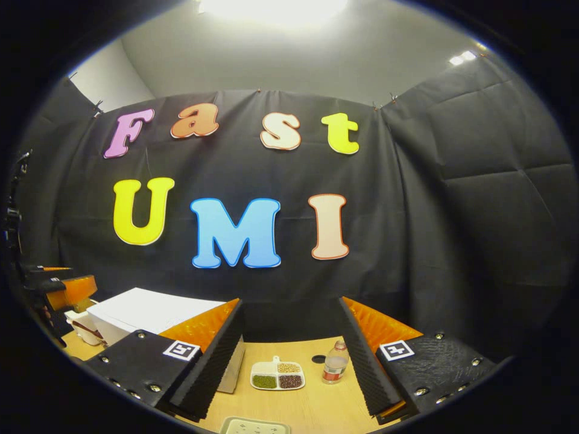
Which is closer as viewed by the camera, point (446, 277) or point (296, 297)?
point (446, 277)

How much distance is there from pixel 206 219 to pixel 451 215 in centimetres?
89.6

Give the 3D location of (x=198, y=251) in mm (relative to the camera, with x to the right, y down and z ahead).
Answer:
(-348, 148, 665)

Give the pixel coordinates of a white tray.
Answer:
[254, 427]

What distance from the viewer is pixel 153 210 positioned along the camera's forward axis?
0.635 m

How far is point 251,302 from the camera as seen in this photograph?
0.685 meters

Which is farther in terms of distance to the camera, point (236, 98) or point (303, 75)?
point (303, 75)

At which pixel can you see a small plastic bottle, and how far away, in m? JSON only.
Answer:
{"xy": [335, 363], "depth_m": 0.337}

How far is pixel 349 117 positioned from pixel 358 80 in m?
0.430

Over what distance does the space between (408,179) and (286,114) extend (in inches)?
25.70

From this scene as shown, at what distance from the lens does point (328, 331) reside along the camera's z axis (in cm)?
71.2

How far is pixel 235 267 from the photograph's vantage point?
27.16 inches

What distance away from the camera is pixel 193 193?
68.3 cm

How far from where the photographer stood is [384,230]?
2.486ft

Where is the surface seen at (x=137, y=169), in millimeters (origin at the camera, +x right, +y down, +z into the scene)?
(-662, -239, 625)

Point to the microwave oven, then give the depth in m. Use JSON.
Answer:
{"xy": [146, 310], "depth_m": 0.363}

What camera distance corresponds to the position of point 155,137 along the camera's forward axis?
0.654 metres

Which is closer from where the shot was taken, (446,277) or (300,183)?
(446,277)

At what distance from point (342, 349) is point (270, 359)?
12.37 inches

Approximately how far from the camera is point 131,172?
0.613 metres
